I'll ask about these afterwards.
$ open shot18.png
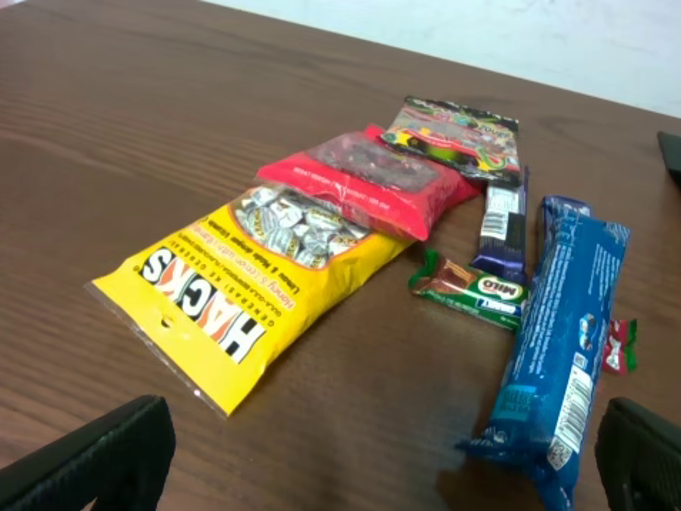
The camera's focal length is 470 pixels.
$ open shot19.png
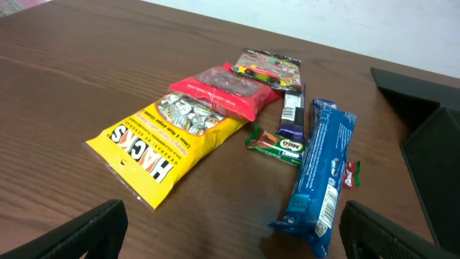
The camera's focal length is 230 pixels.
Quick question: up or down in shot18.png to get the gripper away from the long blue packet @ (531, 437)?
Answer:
up
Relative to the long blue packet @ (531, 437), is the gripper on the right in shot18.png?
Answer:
no
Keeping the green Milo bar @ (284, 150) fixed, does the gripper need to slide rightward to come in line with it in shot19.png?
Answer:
yes
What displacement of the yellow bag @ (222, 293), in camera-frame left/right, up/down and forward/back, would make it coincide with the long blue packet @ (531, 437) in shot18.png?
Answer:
right: 5.9 inches / down: 2.3 inches / back: 1.9 inches
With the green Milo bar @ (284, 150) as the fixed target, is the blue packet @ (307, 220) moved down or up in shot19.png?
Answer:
up
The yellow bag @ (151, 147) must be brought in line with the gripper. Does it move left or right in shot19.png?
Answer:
right
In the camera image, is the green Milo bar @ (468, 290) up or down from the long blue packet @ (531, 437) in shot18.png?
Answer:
up
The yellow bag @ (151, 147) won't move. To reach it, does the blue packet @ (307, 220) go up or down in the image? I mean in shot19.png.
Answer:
up
